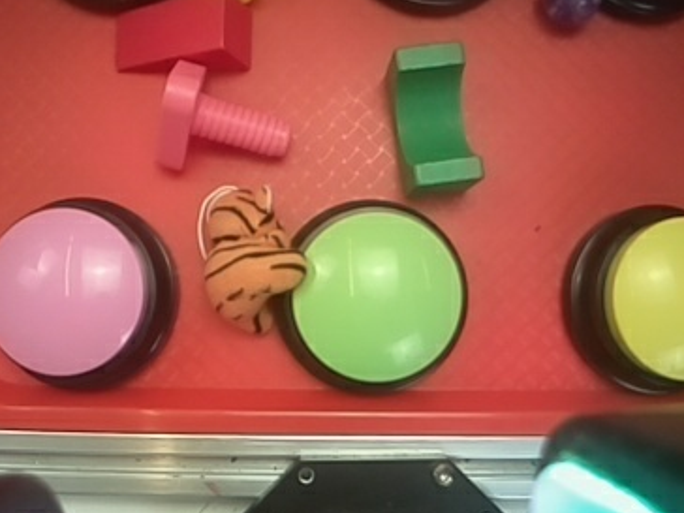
### How far back from the lens is the point at (89, 132)? Roughly is fine.
29 centimetres.

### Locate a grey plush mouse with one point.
Not in view.

### How far does the tiger lie from the point of view of this shot? Roughly is fine.
25 centimetres.

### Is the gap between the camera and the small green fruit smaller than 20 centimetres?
No small green fruit in view.

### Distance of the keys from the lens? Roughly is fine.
Not in the image.

